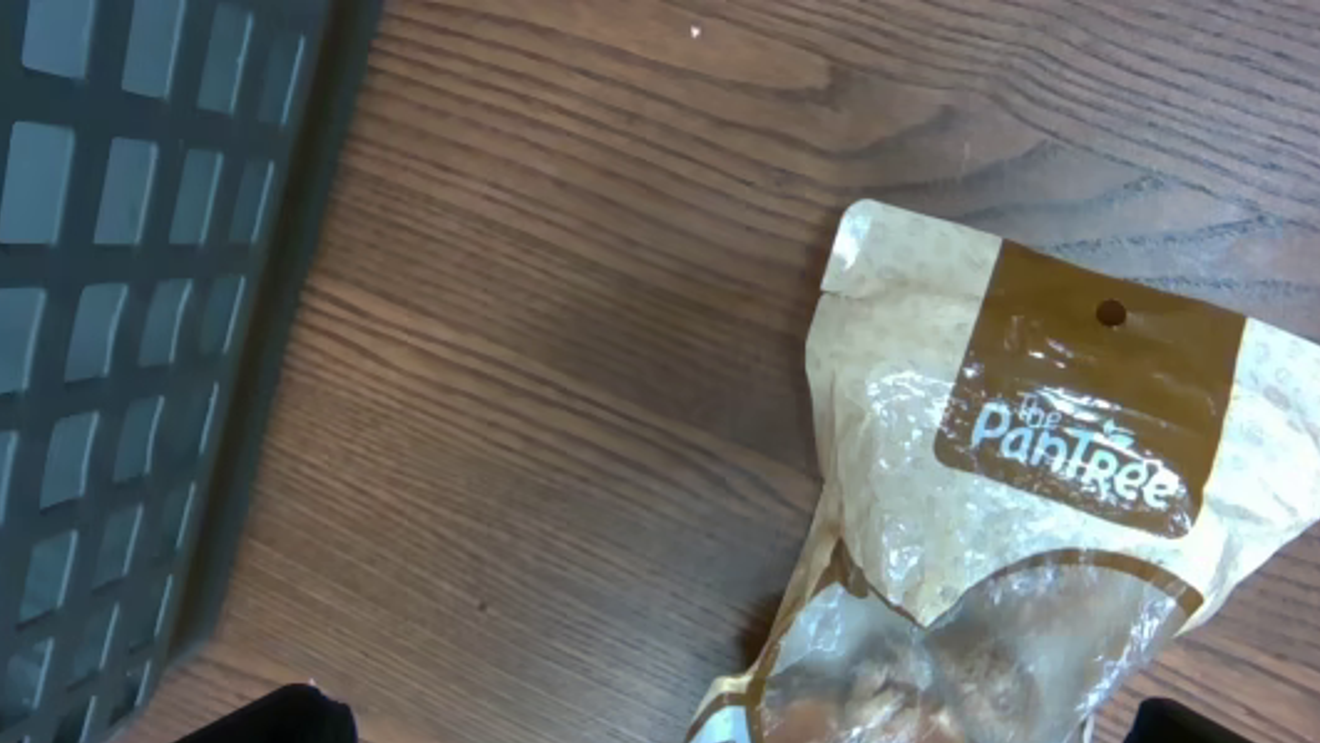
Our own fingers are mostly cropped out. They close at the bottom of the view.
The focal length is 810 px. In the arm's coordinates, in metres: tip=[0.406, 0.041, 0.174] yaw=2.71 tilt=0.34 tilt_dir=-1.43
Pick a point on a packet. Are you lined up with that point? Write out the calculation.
Packet: pixel (1087, 436)
Where the gripper would land: (821, 469)
Offset right in the image ≈ 0.071 m
Offset up in the image ≈ 0.018 m
Image right, in the arm's axes = (cos(yaw), sin(yaw)) = (cos(2.71), sin(2.71)) = (-0.908, 0.418)
Image up, in the arm's axes = (-sin(yaw), cos(yaw)) = (-0.418, -0.908)
Move = offset right * image right + offset up * image up = 0.071 * (-0.908, 0.418) + 0.018 * (-0.418, -0.908) = (-0.072, 0.013) m
Target = tip + move = (0.406, 0.041) + (-0.072, 0.013) = (0.334, 0.054) m
Length of the move = sqrt((-0.072)^2 + 0.013^2) = 0.073 m
Lined up (within 0.02 m)? 0.073 >= 0.02, so no
